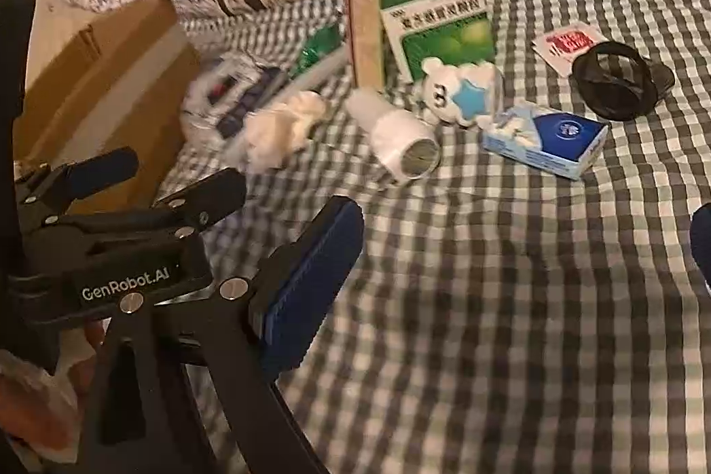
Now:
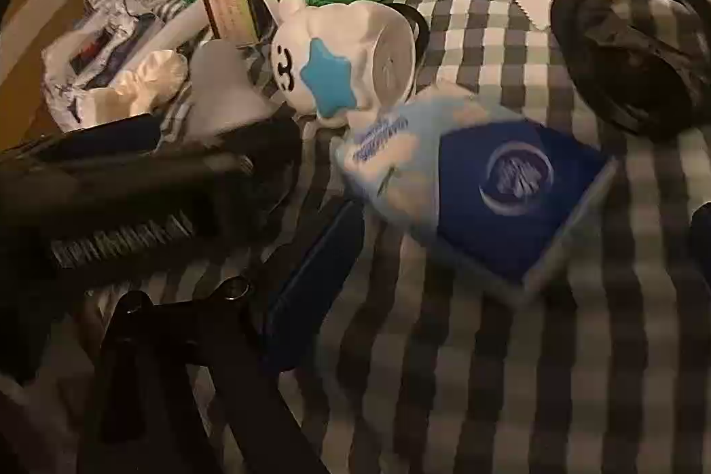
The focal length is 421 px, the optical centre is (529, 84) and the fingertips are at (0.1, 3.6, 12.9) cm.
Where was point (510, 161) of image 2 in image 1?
[565, 125]
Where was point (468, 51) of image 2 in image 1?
[529, 89]
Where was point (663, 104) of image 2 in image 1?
[626, 106]
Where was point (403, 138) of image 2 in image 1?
[517, 119]
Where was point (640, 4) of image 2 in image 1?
[614, 62]
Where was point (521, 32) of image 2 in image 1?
[554, 79]
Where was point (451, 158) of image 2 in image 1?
[540, 125]
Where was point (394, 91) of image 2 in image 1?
[495, 107]
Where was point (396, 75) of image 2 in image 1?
[496, 100]
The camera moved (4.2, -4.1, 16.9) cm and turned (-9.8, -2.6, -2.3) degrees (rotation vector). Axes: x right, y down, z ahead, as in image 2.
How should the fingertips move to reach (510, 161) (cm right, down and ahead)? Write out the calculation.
Match in image 1: (565, 125)
Lens distortion: small
With the camera's turn undone = (565, 125) rotated by (9.8, 2.6, 2.3) degrees = (584, 55)
Parallax in y = 55 - 161 = -106 px
Pixels from centre = 55 - 84 = -29 px
Depth = (focal length * move down - pixels from centre * move ahead) / parallax = (421 * (-4.1) - (-29) * 16.9) / (-106) = (-1726.1 - (-490.1)) / (-106) = -1236 / (-106) = 11.7 cm
Right of the camera = (x - centre x) * depth / focal length = (510 - 529) * 11.7 / 421 = -0.5 cm
Down from the camera = (y - centre y) * depth / focal length = (161 - 84) * 11.7 / 421 = 2.1 cm
From the fingertips = (right, down, depth) - fingertips = (-0.5, 2.1, 11.7) - (0.1, 3.6, 12.9) = (-0.6, -1.5, -1.2) cm
Between the fingers? maybe
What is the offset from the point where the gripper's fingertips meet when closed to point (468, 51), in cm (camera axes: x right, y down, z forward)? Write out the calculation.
Match in image 1: (529, 89)
Lens distortion: small
With the camera's turn undone = (529, 89) rotated by (9.8, 2.6, 2.3) degrees = (550, 17)
Parallax in x = 550 - 468 = 82 px
Pixels from centre = 550 - 529 = 21 px
Depth = (focal length * move right - pixels from centre * move ahead) / parallax = (421 * 4.2 - 21 * 16.9) / 82 = (1768.2 - 354.9) / 82 = 1413.3 / 82 = 17.2 cm
Right of the camera = (x - centre x) * depth / focal length = (468 - 529) * 17.2 / 421 = -2.5 cm
Down from the camera = (y - centre y) * depth / focal length = (51 - 84) * 17.2 / 421 = -1.3 cm
From the fingertips = (right, down, depth) - fingertips = (-2.5, -1.3, 17.2) - (0.1, 3.6, 12.9) = (-2.6, -4.9, 4.3) cm
Between the fingers? no
